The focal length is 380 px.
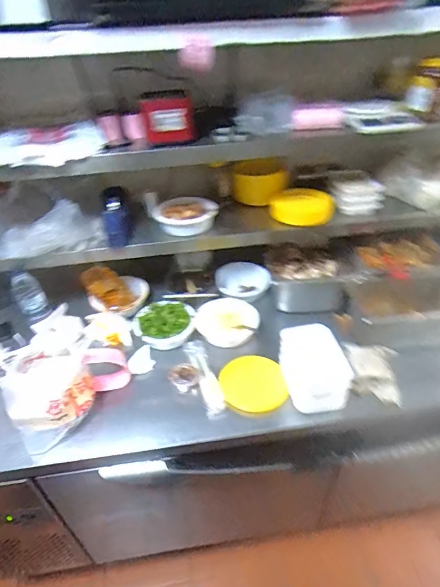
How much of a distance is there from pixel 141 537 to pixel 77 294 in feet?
2.61

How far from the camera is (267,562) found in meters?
1.31

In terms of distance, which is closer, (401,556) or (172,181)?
(172,181)

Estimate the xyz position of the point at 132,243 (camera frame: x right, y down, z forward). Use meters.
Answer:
(-0.250, -0.142, 1.102)

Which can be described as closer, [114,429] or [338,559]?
[114,429]

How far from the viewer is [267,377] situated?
957 millimetres

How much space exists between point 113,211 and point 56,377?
479 millimetres

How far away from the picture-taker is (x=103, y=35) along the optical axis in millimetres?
829

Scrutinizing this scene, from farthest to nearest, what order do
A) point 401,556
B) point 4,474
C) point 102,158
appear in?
point 401,556 → point 102,158 → point 4,474

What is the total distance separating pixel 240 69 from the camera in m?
1.22

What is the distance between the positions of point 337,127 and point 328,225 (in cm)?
27.6

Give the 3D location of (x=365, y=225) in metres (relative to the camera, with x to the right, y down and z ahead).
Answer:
(0.455, -0.213, 1.200)

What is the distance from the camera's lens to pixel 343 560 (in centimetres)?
129.4

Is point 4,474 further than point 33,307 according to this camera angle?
No

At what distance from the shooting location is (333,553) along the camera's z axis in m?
1.31

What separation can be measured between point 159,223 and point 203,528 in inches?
39.74

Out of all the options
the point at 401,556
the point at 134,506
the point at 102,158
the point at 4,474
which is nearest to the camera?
the point at 4,474

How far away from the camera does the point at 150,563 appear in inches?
53.22

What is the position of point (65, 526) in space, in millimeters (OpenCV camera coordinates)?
(-426, 644, 1045)

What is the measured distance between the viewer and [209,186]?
1219 millimetres

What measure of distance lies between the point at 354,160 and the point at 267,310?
1.854 feet

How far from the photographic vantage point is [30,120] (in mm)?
1293

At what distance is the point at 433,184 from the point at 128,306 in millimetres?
990
